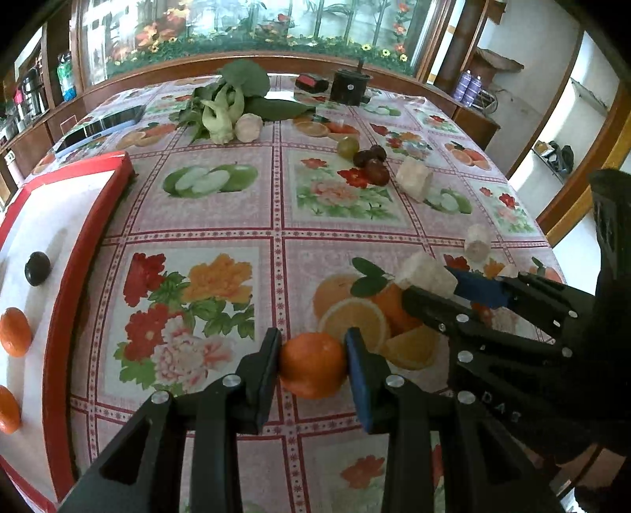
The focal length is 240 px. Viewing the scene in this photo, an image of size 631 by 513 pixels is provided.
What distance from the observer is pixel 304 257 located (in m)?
0.159

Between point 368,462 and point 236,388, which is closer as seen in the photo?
point 236,388

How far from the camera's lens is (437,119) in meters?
0.371

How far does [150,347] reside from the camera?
11.0cm

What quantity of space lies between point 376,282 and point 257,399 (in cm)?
11.3

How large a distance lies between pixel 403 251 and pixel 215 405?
16.4 centimetres

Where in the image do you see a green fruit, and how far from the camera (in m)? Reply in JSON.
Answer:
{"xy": [348, 147], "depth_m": 0.224}

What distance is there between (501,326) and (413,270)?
0.109 metres

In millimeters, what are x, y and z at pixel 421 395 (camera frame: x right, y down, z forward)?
(36, 40, 66)

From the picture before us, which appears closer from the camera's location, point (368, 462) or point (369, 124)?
point (368, 462)

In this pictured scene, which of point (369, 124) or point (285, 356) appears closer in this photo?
point (285, 356)

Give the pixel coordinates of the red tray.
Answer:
(79, 257)

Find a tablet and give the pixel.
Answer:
(99, 128)

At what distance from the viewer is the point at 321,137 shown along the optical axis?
0.251 metres

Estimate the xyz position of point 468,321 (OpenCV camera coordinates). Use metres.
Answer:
(0.077, 0.024, 0.099)

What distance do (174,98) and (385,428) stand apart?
0.499 m

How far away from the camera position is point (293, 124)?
0.261 meters

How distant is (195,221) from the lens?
0.160m

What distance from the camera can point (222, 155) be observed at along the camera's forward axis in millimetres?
206

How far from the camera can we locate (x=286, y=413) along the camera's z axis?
0.108 metres

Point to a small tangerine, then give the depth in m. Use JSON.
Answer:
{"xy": [312, 365], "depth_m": 0.098}

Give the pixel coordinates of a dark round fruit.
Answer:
[38,268]
